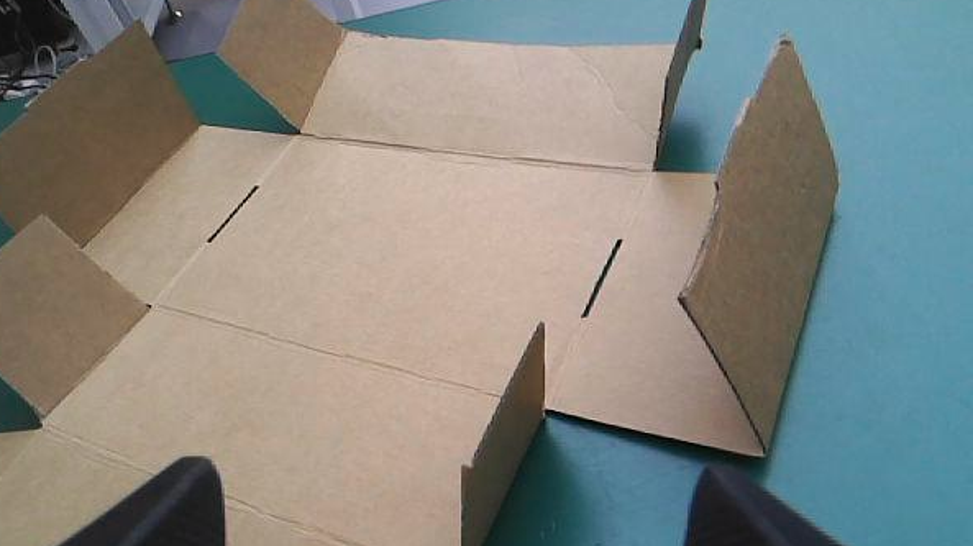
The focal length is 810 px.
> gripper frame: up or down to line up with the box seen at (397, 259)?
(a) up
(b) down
(b)
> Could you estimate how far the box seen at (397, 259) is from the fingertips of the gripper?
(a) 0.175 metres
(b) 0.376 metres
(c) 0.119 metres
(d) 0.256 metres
(b)
